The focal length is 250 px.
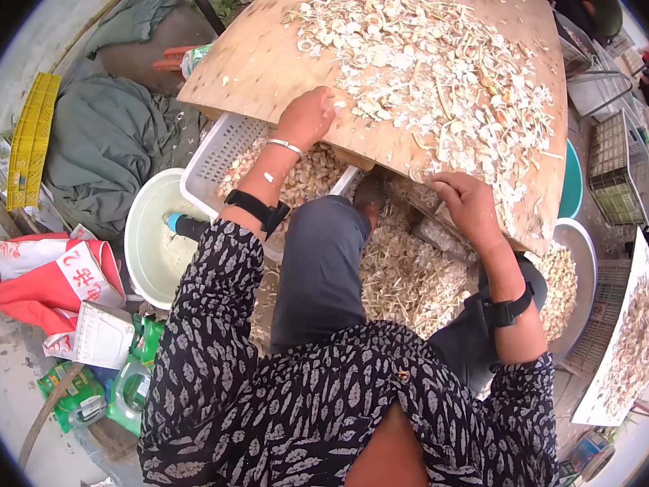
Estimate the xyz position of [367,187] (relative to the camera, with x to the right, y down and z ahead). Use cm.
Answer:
(13.8, -18.4, 79.3)

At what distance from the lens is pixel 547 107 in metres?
0.33

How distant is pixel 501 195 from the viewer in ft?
1.17

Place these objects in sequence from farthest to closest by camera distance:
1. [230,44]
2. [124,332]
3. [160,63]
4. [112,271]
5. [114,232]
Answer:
[114,232] → [112,271] → [124,332] → [160,63] → [230,44]

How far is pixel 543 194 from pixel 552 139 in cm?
14.7

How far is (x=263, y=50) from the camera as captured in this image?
1.374 ft

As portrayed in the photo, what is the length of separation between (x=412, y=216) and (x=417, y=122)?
1.342ft

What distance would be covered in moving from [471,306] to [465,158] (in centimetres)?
24.9

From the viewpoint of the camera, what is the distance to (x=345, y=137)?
39.5 cm

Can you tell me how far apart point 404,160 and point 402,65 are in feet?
0.68

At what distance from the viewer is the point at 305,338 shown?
0.40 m

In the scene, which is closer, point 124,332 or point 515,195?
point 515,195

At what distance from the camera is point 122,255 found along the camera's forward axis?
2.599ft

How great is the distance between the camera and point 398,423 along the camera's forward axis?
7.37 inches

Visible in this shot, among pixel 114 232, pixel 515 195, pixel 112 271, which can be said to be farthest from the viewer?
pixel 114 232

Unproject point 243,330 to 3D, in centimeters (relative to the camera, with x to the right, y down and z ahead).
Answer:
(-9.5, 10.1, 26.9)

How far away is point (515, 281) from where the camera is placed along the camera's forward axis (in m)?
0.26

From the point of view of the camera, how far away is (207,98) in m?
0.43

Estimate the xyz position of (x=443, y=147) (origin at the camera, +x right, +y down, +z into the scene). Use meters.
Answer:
(0.203, -0.166, 0.371)

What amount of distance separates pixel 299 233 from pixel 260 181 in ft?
0.34

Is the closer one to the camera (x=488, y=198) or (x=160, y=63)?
(x=488, y=198)

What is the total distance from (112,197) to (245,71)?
0.71 m
